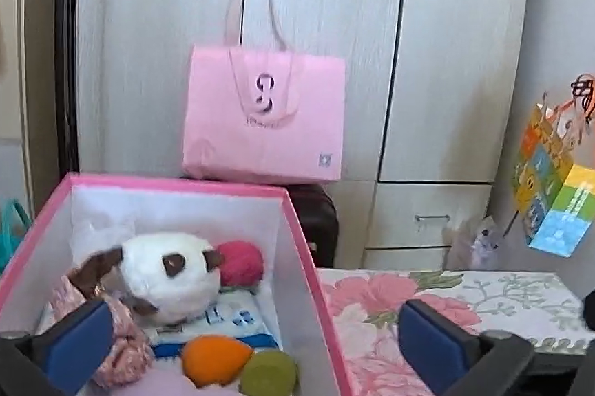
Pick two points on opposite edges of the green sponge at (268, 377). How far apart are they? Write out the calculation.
True size: about 4.2 cm
Edge pixels: (246, 361), (293, 395)
Size in the image = sqrt((293 - 246)^2 + (395 - 361)^2) = 58 px
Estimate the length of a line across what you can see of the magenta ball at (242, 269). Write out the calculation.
True size: about 4.4 cm
Edge pixels: (238, 240), (245, 288)
Size in the image = sqrt((245 - 238)^2 + (288 - 240)^2) = 49 px
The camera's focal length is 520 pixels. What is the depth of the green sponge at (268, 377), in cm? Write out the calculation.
Depth = focal length * true size / size in the image = 520 * 4.2 / 58 = 37.7 cm
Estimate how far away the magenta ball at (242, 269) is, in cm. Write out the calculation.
Depth = focal length * true size / size in the image = 520 * 4.4 / 49 = 46.7 cm
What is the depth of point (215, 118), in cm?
100.0
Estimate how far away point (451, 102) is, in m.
1.166
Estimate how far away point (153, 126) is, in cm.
111.3
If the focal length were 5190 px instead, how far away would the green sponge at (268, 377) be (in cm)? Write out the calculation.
Depth = focal length * true size / size in the image = 5190 * 4.2 / 58 = 375.8 cm
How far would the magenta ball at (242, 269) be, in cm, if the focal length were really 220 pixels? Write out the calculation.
Depth = focal length * true size / size in the image = 220 * 4.4 / 49 = 19.8 cm
